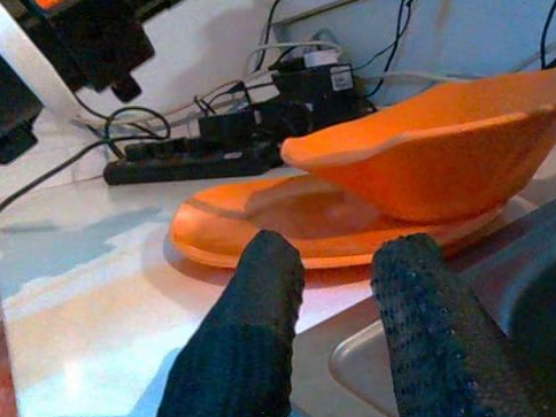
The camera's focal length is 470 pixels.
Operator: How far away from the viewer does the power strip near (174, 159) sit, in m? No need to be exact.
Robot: Roughly 0.63 m from the viewpoint.
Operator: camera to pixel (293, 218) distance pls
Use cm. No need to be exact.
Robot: 34 cm from the camera.
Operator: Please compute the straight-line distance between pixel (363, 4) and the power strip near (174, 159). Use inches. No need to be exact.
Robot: 15 in or so.
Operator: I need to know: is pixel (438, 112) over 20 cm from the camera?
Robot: Yes.
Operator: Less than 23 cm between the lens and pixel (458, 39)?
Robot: No.
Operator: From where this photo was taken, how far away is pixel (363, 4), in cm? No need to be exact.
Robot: About 71 cm.
